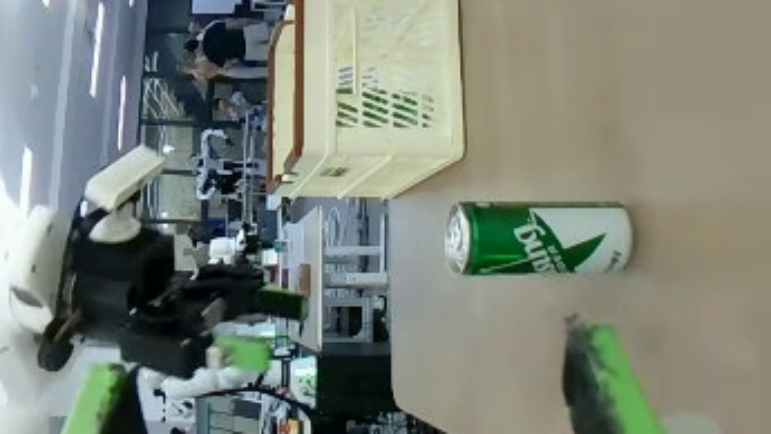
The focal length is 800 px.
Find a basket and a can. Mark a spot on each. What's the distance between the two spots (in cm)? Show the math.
Basket: pixel (365, 54), depth ≈ 95.1 cm
Can: pixel (492, 238), depth ≈ 55.7 cm
Gap in the image plane ≈ 19.0 cm
Depth gap = 95.1 - 55.7 = 39.4 cm
Straight-line distance = √(gap in the image plane² + depth gap²) = √(19.0² + 39.4²) = 43.7 cm
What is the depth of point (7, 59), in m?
3.948
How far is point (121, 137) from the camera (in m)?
4.814
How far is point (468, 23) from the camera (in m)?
0.969
